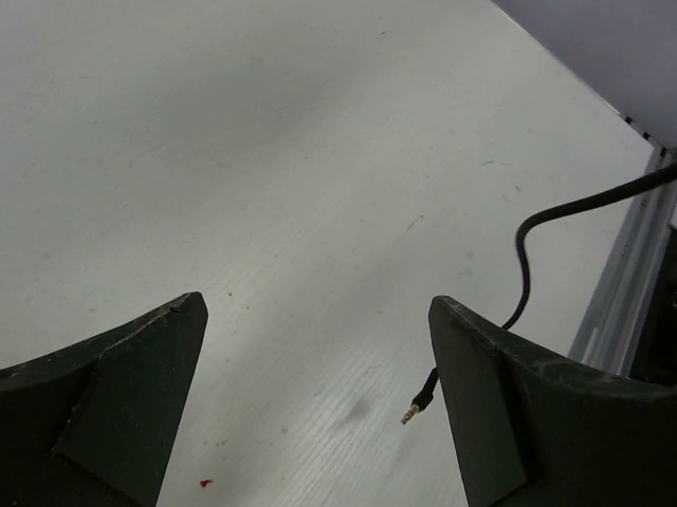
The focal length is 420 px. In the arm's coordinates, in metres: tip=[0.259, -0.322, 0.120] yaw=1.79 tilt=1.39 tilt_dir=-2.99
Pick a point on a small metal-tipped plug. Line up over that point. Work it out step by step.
Small metal-tipped plug: at (416, 404)
Where the gripper would land: (259, 367)
Error right in the picture ~ 0.097 m
Error up in the picture ~ -0.014 m
Picture right, in the arm's axes = (cos(yaw), sin(yaw)) = (cos(1.79), sin(1.79)) = (-0.217, 0.976)
Picture up, in the arm's axes = (-sin(yaw), cos(yaw)) = (-0.976, -0.217)
Move = error right * picture right + error up * picture up = 0.097 * (-0.217, 0.976) + (-0.014) * (-0.976, -0.217) = (-0.007, 0.098) m
Target = tip + move = (0.259, -0.322) + (-0.007, 0.098) = (0.252, -0.224) m
Length of the move = sqrt((-0.007)**2 + 0.098**2) = 0.098 m
Lined up already (within 0.02 m)? 0.098 >= 0.02, so no
